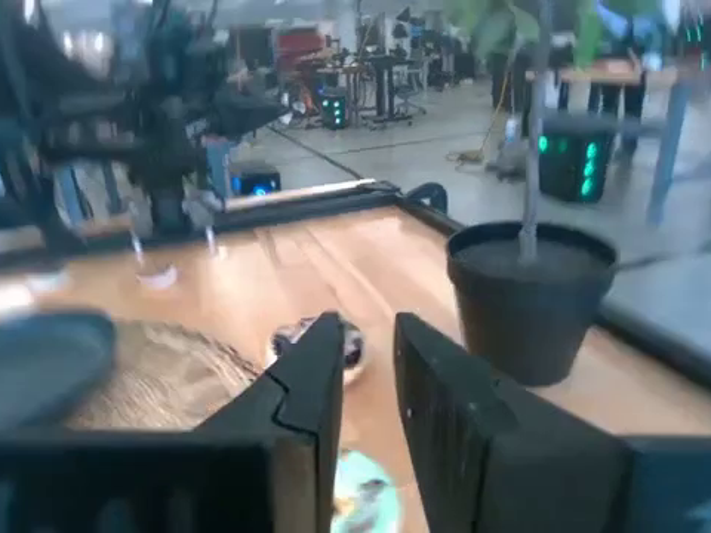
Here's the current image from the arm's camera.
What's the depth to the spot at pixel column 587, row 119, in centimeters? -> 282.7 centimeters
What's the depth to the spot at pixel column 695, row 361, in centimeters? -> 36.2 centimeters
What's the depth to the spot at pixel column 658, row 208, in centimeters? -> 272.6 centimeters
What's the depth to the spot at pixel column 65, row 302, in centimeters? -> 54.0 centimeters
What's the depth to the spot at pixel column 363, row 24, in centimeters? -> 367.1 centimeters
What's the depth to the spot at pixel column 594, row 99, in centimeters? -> 300.9 centimeters
